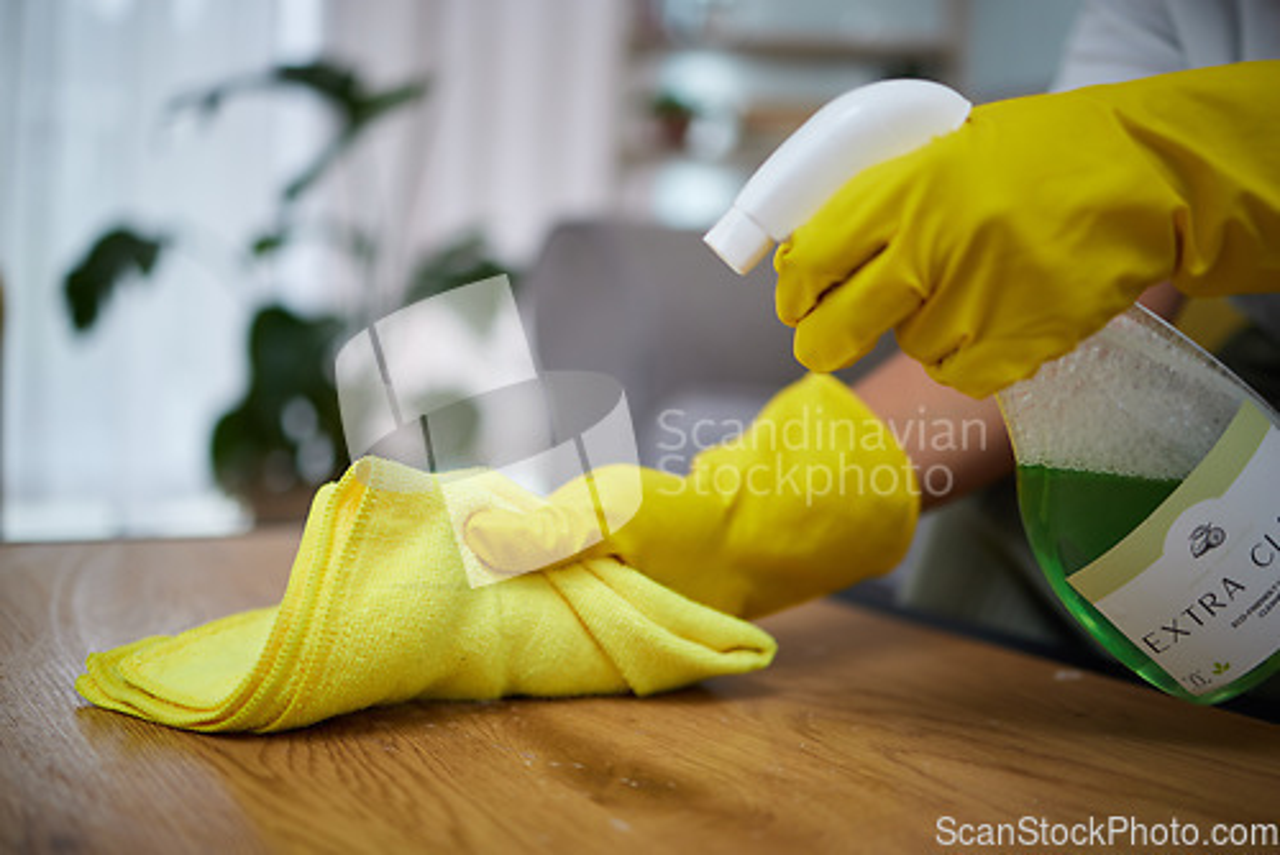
[request] If I drew a straight line from the yellow microfiber cloth @ (421, 623) to the green houseplant @ (280, 339), how long would it be?
[A] 5832 millimeters [B] 2694 millimeters [C] 12628 millimeters [D] 1244 millimeters
[reply] D
[request] I want to know how far the yellow microfiber cloth @ (421, 623) is from the camera.
[A] 677 millimeters [B] 3164 millimeters [C] 6843 millimeters [D] 1463 millimeters
[reply] A
[request] How far is it from the white spray nozzle @ (830, 159) over to pixel (986, 459)?
[A] 228 millimeters [B] 371 millimeters
[reply] A
[request] Along the viewing direction, how far away is pixel (968, 234)?
[A] 995 millimeters [B] 639 millimeters
[reply] B
[request] How far apart are pixel (968, 234) and pixel (1255, 349) in real space, point to point?
[A] 166 millimeters [B] 362 millimeters [C] 76 millimeters [D] 35 millimeters
[reply] B
[request] how far away is the green houseplant @ (280, 339) from the camera in this shot
[A] 730 millimeters [B] 2996 millimeters [C] 1871 millimeters [D] 1169 millimeters
[reply] C
